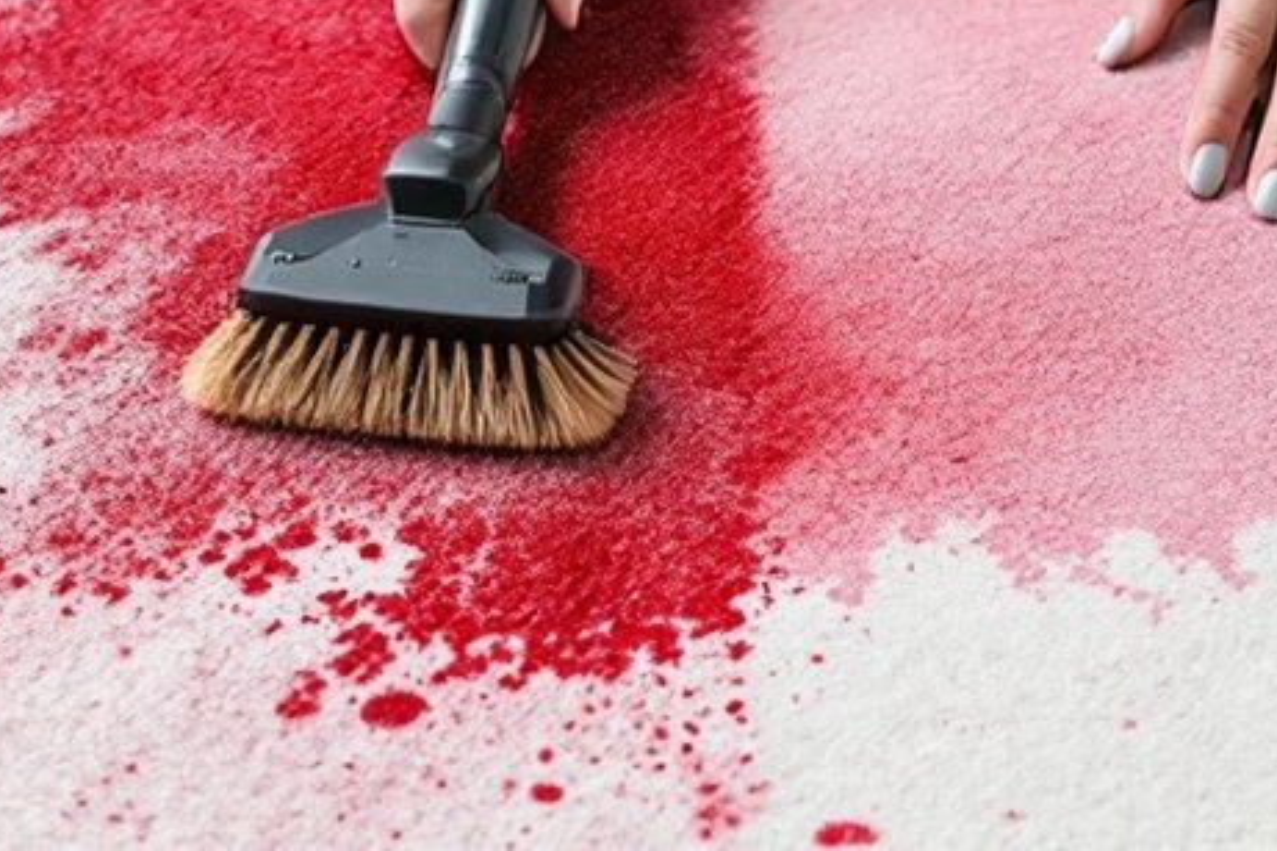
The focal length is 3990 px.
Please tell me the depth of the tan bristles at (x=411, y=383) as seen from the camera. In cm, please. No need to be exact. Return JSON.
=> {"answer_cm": 141}
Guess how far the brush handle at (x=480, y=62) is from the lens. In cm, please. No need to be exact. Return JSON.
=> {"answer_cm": 147}
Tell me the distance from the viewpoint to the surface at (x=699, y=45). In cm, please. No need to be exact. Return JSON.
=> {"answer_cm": 161}
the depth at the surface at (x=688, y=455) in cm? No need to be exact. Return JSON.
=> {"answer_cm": 141}
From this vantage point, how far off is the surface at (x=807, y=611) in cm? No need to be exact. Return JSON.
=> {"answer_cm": 135}
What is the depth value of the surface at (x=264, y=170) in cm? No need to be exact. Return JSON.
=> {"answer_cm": 154}
